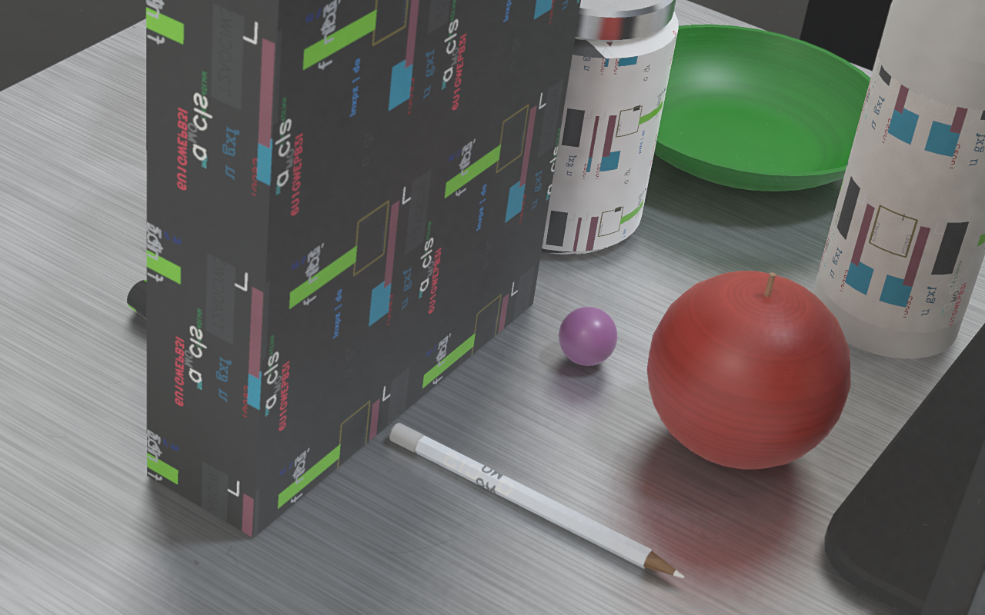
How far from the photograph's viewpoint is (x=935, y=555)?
0.70m

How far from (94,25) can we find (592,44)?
5.605ft

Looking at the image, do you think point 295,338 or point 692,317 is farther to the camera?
point 692,317

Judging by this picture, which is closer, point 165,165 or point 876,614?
point 165,165

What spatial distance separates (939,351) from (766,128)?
0.620 ft

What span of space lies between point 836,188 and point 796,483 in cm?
23.7

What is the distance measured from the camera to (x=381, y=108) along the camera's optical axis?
2.041 ft

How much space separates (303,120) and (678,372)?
7.91 inches

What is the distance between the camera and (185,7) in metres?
0.57

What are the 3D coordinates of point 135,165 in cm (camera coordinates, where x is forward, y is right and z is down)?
(86.8, -17.2, -6.8)

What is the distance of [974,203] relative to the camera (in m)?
0.77

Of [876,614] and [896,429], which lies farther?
[896,429]

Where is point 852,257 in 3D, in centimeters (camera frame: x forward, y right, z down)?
(79.8, 15.9, -2.2)

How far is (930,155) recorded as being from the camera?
0.75m

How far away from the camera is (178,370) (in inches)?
25.72

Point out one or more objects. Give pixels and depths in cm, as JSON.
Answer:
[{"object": "bowl", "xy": [759, 109], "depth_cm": 97.3}]

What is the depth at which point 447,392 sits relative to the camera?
75.8cm

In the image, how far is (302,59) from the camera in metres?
0.57
